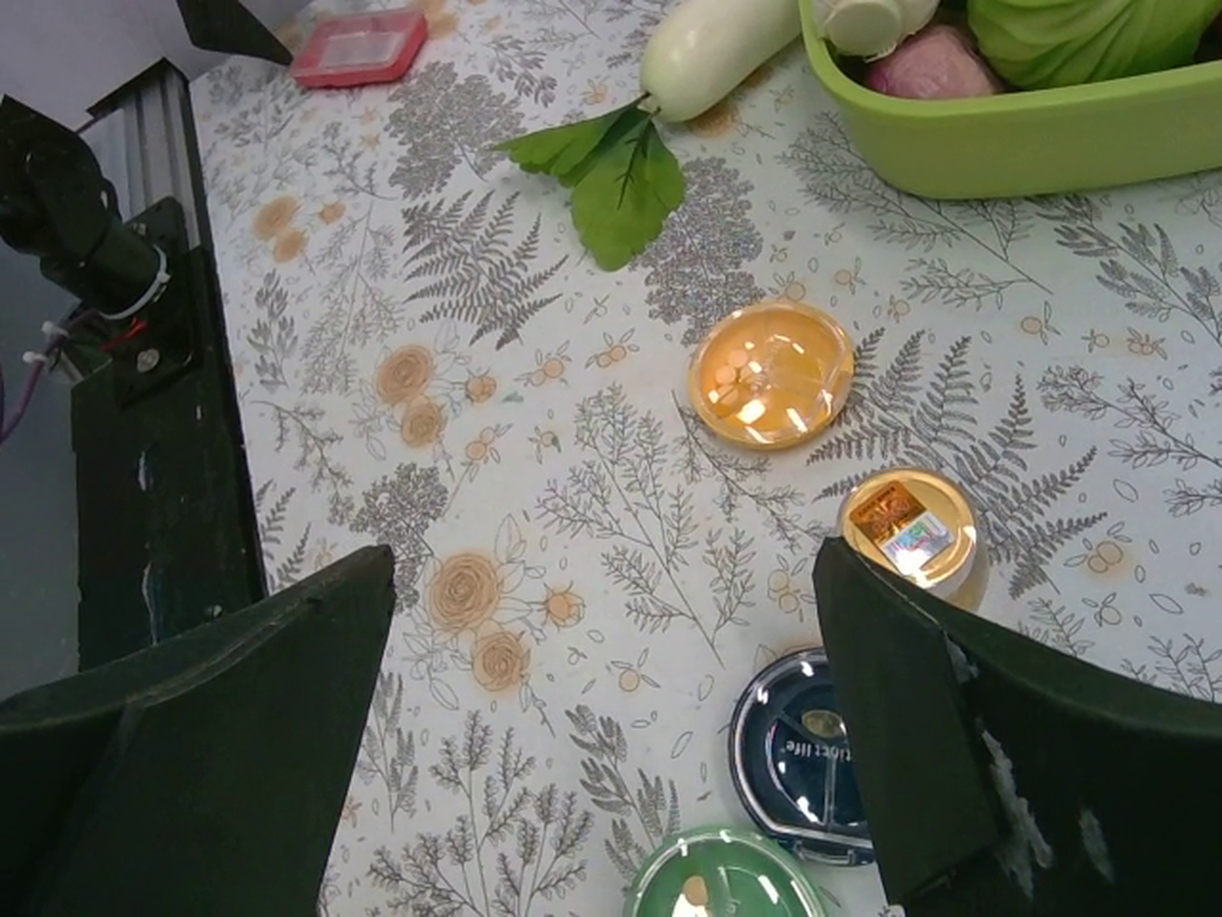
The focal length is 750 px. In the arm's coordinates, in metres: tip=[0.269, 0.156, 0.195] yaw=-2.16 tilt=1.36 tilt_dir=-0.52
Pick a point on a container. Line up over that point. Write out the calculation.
Container: pixel (1138, 128)
Going straight down, the gripper lands at: (743, 703)
Error right in the picture ≈ 0.181 m
Error up in the picture ≈ 0.201 m
Picture right, in the arm's axes = (cos(yaw), sin(yaw)) = (cos(-2.16), sin(-2.16)) = (-0.556, -0.831)
Picture up, in the arm's axes = (-sin(yaw), cos(yaw)) = (0.831, -0.556)
Move = error right × picture right + error up × picture up = 0.181 × (-0.556, -0.831) + 0.201 × (0.831, -0.556) = (0.066, -0.262) m
New position = tip + move = (0.269, 0.156) + (0.066, -0.262) = (0.335, -0.106) m
Length of the move = √(0.066² + (-0.262)²) = 0.270 m
Lined up to begin with (within 0.02 m)? 0.270 ≥ 0.02, so no
